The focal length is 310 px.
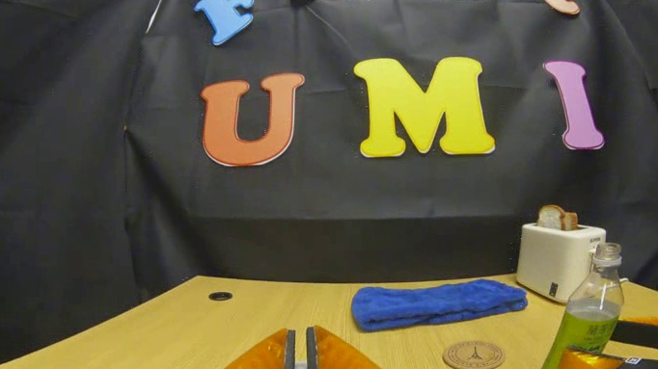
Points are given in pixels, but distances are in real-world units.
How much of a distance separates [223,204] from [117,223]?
1.187ft

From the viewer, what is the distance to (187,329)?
426 millimetres

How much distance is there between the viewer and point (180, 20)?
0.867 metres

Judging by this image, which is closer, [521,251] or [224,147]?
[521,251]

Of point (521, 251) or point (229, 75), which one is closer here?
point (521, 251)

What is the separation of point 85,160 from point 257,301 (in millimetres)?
664

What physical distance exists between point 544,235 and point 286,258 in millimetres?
593

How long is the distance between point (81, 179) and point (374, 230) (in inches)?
32.09

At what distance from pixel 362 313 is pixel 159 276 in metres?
0.652

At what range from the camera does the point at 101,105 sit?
72.7cm

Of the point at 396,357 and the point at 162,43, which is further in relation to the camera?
the point at 162,43

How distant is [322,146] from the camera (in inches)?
29.63

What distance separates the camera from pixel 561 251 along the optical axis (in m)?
0.431

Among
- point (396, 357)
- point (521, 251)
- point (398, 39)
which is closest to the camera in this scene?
point (396, 357)

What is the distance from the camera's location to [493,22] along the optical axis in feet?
2.313

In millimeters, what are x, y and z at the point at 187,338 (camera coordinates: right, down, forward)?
(-219, 276, 392)

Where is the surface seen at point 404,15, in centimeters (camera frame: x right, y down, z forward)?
(23.0, -55.5, 75.1)

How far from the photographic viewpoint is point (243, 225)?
2.449 feet

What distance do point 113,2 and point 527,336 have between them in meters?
1.505

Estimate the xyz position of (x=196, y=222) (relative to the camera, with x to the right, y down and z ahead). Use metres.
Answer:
(-0.355, 0.112, 0.767)

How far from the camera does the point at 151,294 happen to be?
780 millimetres

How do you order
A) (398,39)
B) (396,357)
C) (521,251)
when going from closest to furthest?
(396,357) < (521,251) < (398,39)

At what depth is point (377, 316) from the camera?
452 mm
